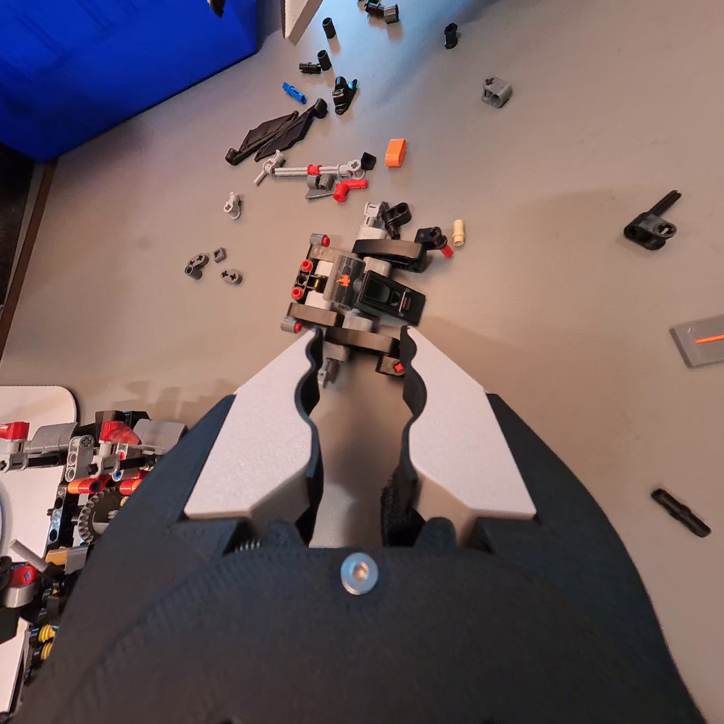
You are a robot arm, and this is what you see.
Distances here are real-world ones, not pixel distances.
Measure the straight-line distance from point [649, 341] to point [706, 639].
About 4 in.
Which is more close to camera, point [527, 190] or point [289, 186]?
Point [527, 190].
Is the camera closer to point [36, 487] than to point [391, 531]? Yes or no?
No.
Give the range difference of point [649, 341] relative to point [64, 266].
About -6 in.
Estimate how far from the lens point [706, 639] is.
About 4 in.
